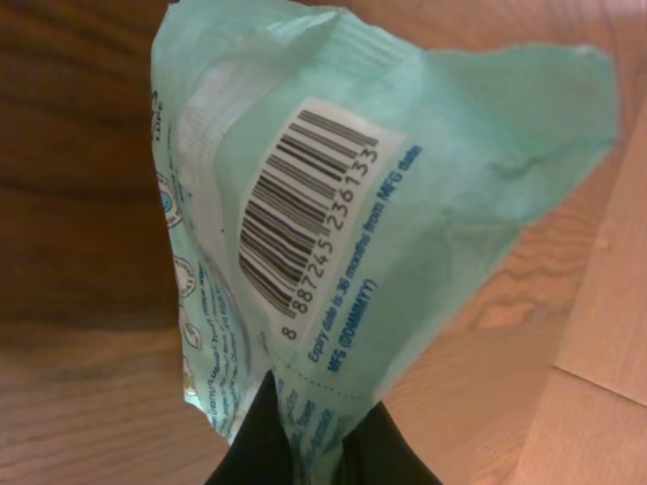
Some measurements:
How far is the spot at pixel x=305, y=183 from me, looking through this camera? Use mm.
68 mm.

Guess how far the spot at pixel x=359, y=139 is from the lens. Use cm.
6.5 cm.

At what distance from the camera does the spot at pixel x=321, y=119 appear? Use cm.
7.0 cm.

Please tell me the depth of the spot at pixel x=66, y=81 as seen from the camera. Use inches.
3.6 in.

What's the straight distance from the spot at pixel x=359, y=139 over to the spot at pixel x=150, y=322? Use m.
0.089 m.

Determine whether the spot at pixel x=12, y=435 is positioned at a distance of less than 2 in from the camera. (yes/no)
No.

